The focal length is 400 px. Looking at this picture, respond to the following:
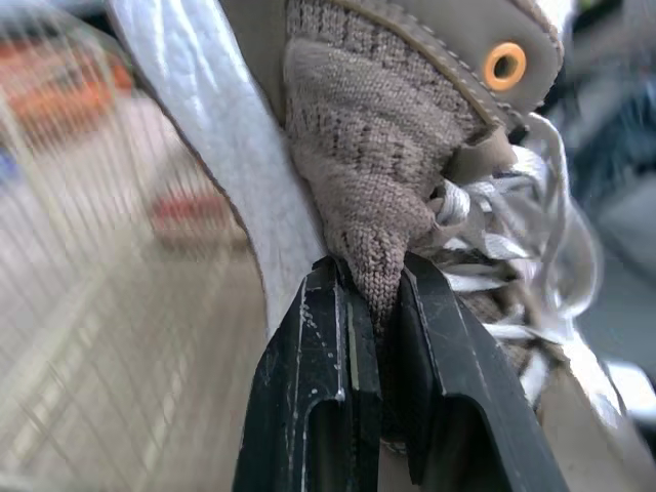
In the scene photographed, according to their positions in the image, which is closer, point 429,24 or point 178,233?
point 429,24

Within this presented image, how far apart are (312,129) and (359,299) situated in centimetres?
4.0

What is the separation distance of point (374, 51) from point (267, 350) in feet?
0.193

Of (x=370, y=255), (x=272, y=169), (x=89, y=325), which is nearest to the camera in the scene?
(x=370, y=255)

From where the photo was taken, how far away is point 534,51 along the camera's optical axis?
8.1 cm

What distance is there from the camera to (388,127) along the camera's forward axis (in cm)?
7.7

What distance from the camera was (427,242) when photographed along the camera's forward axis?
0.084m

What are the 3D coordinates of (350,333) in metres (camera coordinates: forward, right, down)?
(0.067, 0.003, 0.015)

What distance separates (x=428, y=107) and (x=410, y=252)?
28 mm

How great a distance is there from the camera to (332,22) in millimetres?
81

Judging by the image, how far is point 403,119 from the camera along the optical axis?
0.077m

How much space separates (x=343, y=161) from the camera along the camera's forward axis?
8.1 centimetres

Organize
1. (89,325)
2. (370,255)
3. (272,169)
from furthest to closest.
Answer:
(89,325), (272,169), (370,255)

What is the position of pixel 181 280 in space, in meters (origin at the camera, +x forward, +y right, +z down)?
(0.322, -0.119, 0.030)

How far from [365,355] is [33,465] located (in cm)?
24.1

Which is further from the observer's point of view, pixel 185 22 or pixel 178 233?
pixel 178 233

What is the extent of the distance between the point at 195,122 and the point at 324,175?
5.4 centimetres

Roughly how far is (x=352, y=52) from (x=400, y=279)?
1.78 inches

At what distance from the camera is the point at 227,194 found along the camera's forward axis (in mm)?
116

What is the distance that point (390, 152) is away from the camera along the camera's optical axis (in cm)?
7.7

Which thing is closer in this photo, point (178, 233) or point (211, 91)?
point (211, 91)

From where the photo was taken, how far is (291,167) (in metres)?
0.106

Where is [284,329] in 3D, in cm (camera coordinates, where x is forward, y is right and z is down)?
(6.6, -0.7, 1.4)
